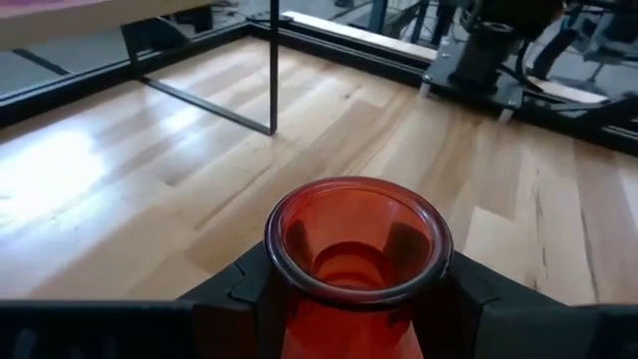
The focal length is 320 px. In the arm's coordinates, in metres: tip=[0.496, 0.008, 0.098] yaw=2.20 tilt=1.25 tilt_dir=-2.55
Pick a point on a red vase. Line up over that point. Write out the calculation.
Red vase: pixel (360, 239)
Going straight down, the gripper lands at: (350, 238)
Gap right in the picture ~ 0.001 m
Gap up in the picture ~ -0.009 m
Picture right, in the arm's axes = (cos(yaw), sin(yaw)) = (cos(2.20), sin(2.20)) = (-0.589, 0.808)
Picture up, in the arm's axes = (-sin(yaw), cos(yaw)) = (-0.808, -0.589)
Move = gap right * picture right + gap up * picture up = 0.001 * (-0.589, 0.808) + (-0.009) * (-0.808, -0.589) = (0.007, 0.006) m
New position = tip + move = (0.496, 0.008) + (0.007, 0.006) = (0.503, 0.014) m
Length of the move = sqrt(0.007**2 + 0.006**2) = 0.009 m
Lined up before moving (within 0.02 m)? 0.009 < 0.02, so yes
